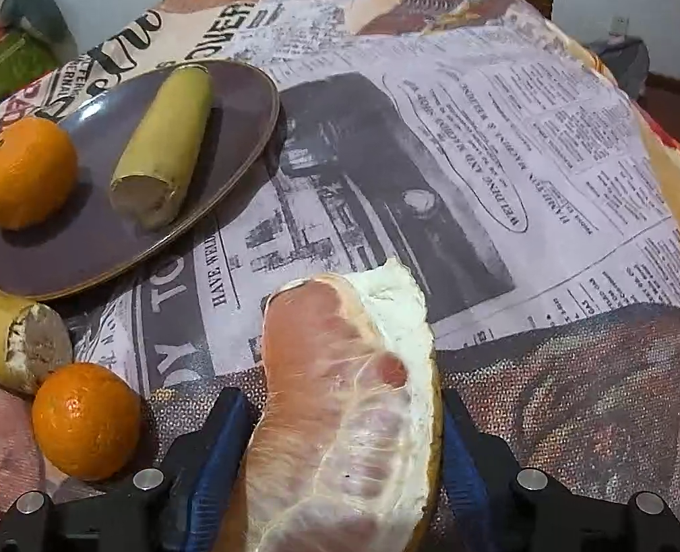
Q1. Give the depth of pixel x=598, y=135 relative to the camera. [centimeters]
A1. ~19.9 centimeters.

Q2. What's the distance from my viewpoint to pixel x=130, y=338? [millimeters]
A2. ~137 millimeters.

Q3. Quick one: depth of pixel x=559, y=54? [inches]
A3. ~10.6 inches.

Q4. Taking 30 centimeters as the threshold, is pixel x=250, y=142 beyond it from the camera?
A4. No.

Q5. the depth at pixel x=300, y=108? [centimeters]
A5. ~21.3 centimeters.

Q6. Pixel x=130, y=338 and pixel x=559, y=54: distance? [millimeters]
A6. ~351 millimeters.

